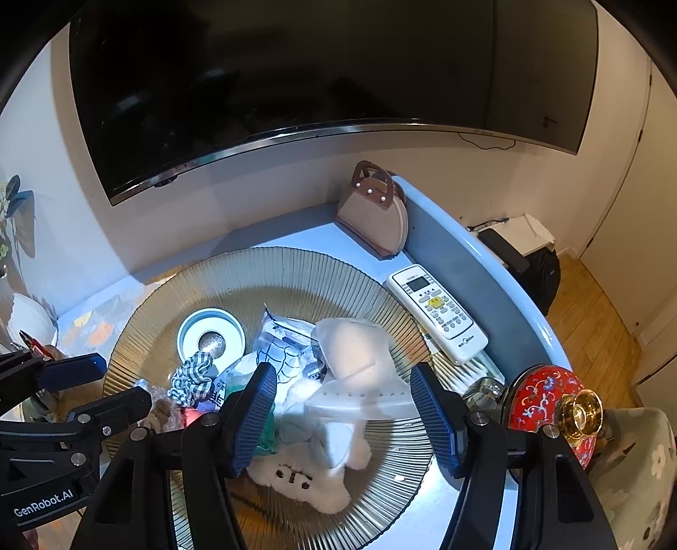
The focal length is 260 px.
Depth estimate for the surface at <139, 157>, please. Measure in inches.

5.8 in, roughly.

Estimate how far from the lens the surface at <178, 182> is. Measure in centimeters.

Estimated at 26.8 cm.

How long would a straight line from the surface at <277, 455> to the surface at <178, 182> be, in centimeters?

33.3 cm or so.

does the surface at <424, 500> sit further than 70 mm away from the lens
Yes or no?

yes

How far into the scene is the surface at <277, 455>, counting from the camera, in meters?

Close to 0.145 m.

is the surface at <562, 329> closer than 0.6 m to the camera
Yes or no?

no

